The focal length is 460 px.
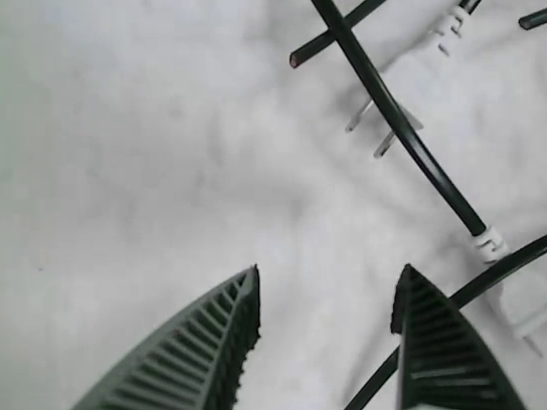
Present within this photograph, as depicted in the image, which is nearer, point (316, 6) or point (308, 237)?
point (316, 6)

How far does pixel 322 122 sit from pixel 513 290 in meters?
0.07

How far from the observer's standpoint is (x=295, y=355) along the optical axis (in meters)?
0.15

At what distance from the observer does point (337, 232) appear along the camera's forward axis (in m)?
0.14

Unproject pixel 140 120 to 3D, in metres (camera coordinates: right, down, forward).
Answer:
(-0.040, -0.026, 0.138)

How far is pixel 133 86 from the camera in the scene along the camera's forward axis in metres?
0.14

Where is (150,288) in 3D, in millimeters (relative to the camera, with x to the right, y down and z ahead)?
(-40, 27, 148)

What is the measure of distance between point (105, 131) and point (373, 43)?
8.4 cm

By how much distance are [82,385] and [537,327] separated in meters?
0.15

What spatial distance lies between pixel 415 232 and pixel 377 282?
20 millimetres

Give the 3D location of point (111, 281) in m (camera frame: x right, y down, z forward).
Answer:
(-0.052, 0.025, 0.148)

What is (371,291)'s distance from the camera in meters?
0.15

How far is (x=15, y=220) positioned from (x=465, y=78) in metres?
0.14

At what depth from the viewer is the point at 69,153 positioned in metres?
0.14

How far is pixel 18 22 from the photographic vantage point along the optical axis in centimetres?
13.2

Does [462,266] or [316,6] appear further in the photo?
[462,266]

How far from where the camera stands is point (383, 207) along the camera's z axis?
0.14m

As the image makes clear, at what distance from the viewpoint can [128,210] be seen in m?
0.14

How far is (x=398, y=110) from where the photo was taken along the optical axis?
11.4 cm

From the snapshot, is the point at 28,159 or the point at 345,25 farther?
the point at 28,159

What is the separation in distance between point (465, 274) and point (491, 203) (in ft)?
0.08
